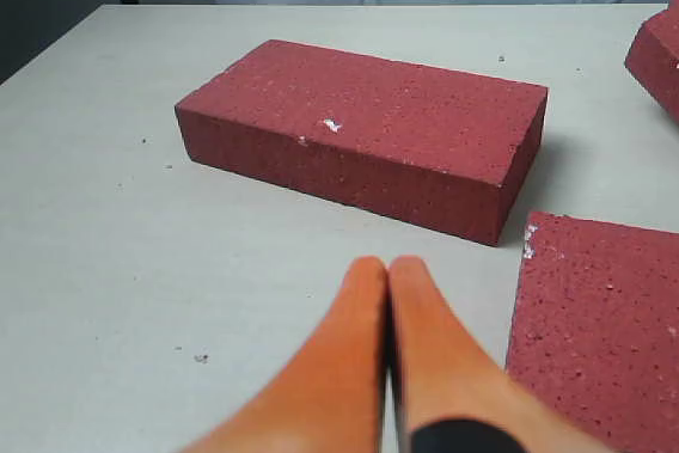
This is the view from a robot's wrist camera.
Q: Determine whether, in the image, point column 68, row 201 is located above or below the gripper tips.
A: above
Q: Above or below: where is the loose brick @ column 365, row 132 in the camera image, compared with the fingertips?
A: above
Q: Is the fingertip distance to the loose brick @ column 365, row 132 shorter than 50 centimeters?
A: yes
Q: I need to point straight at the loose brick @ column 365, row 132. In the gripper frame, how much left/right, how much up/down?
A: left: 1.2 centimeters and down: 5.3 centimeters
